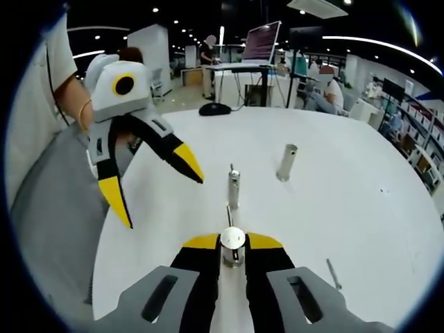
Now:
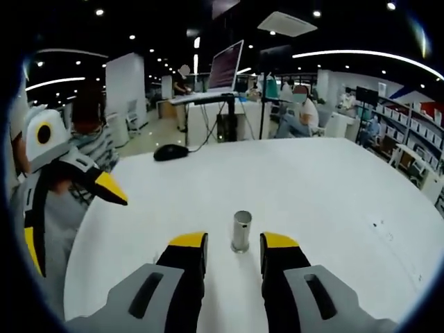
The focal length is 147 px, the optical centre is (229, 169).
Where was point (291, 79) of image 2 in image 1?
[319, 59]
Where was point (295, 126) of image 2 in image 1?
[321, 105]
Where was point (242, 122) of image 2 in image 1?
[270, 94]
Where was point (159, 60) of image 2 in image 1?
[183, 30]
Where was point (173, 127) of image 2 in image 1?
[198, 94]
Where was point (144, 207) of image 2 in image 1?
[198, 148]
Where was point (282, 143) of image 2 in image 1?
[311, 114]
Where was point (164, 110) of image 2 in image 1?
[188, 79]
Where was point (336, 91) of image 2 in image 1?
[364, 78]
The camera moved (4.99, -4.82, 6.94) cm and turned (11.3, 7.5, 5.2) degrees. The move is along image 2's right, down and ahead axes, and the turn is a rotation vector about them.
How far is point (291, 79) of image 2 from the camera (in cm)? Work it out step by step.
Match in image 1: (319, 59)
Lens distortion: too large to triangulate
Depth by eye ≈ 455.3 cm
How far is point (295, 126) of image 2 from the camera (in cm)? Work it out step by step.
Match in image 1: (321, 105)
Lens distortion: too large to triangulate
Depth by eye ≈ 189.1 cm
